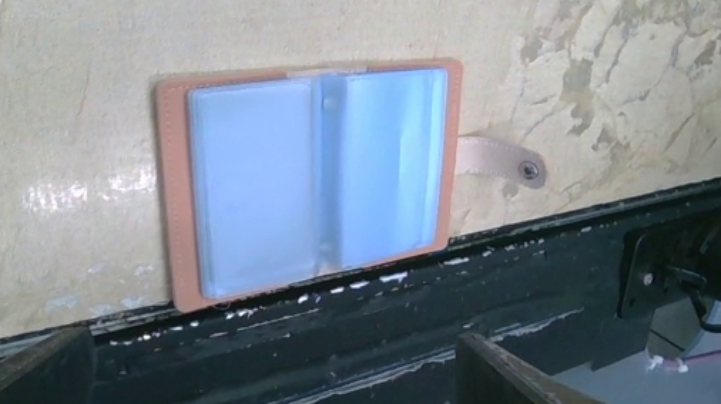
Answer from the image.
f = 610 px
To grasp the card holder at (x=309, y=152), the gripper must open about 10 centimetres.
